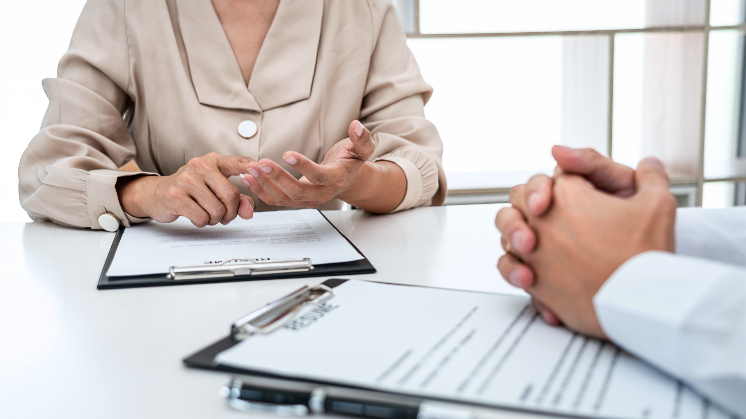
How far does the silver clipboard clip near (x=240, y=268) extend at its longest in cm? Just the number.
Answer:
11.5
Which of the white paper near (x=230, y=243) or the silver clipboard clip near (x=240, y=268) is the shorter distance from the camera?
Answer:
silver clipboard clip
How far are the silver clipboard clip near (x=240, y=268) and the black clipboard near (x=273, y=276) from each other in cm? Just the number.
Answer:
2.7
